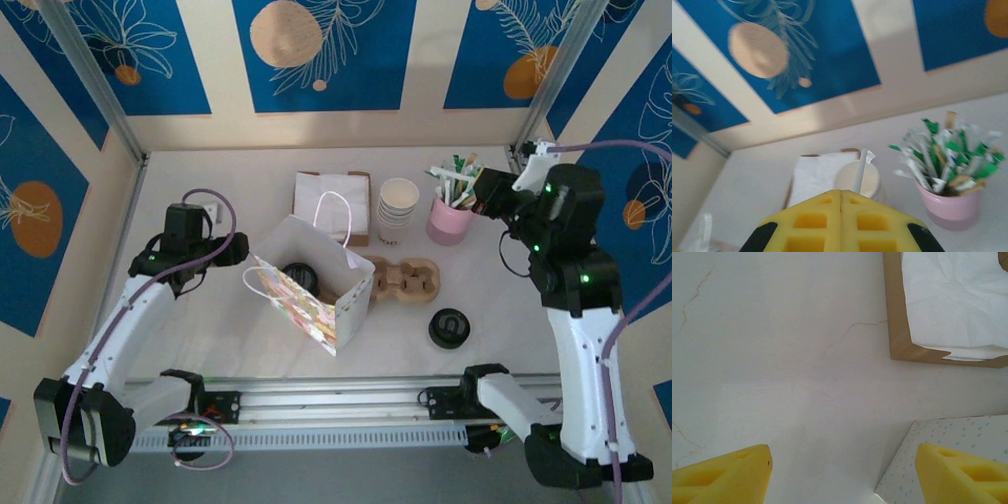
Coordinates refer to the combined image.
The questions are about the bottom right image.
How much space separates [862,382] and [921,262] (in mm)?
196

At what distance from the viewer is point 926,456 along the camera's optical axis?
8.4 cm

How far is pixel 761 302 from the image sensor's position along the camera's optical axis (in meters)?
0.28

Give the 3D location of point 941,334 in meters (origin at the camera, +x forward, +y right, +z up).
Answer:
(0.285, 0.140, 0.060)

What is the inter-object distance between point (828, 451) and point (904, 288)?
0.786 ft

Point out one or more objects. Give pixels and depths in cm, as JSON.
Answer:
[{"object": "bag", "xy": [945, 433], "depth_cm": 20.5}]

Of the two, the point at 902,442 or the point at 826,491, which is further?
the point at 902,442

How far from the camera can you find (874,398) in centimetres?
28.4

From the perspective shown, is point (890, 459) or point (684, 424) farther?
point (890, 459)

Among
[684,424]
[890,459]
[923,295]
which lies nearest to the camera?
[684,424]

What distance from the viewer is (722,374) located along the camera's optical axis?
0.25 m

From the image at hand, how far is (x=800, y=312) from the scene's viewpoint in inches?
11.61

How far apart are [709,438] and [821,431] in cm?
12.7

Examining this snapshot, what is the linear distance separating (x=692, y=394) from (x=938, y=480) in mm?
265

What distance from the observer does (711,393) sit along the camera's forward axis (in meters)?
0.24

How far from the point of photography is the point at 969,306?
31.2 centimetres

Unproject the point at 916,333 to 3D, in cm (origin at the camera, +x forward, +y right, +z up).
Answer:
(27.0, 10.0, 5.8)

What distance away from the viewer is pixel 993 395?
33.0 cm
